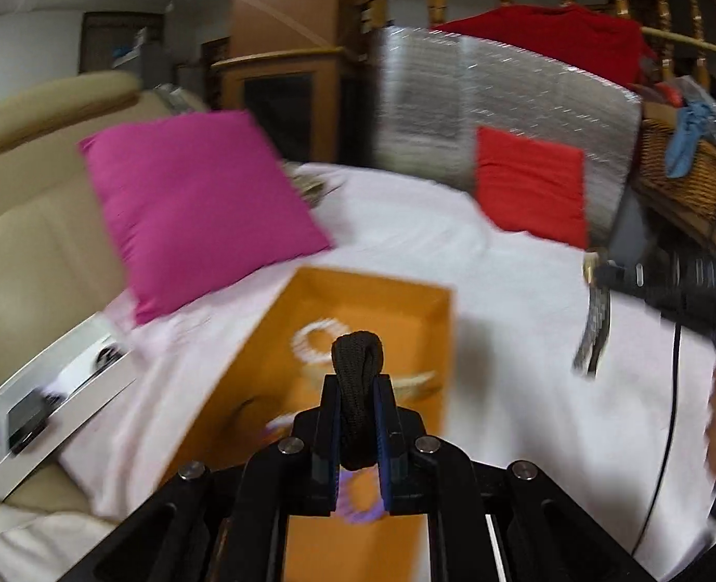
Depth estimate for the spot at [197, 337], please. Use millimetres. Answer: 378 mm
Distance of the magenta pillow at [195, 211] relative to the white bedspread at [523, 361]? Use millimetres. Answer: 500 mm
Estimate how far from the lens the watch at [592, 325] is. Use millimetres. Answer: 196 mm
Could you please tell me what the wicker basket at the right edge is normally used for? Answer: Holding or storing things
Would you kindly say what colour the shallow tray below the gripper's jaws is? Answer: Orange
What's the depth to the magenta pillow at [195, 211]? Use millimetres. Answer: 418 mm
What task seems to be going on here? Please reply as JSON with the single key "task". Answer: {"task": "sorting small accessories with grippers"}
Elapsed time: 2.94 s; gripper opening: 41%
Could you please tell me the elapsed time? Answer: 2.94 s
